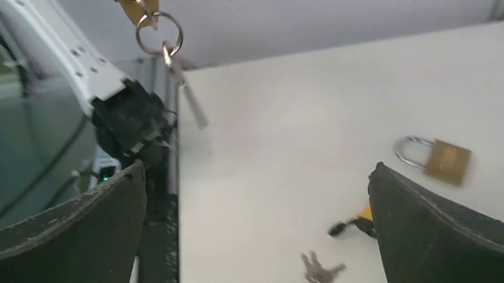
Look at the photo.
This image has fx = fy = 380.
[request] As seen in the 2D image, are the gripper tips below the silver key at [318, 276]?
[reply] No.
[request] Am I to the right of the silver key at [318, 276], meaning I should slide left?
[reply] No.
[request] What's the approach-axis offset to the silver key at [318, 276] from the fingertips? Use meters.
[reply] 0.063
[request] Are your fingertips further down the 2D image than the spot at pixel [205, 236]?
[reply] No.
